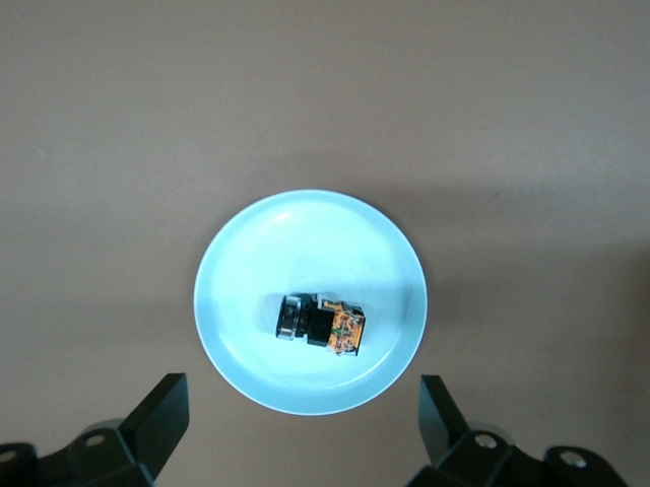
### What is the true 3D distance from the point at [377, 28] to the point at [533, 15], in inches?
4.8 in

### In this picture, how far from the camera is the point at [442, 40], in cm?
30.3 cm

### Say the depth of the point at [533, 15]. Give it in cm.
30.1 cm

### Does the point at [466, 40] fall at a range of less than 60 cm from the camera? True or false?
true

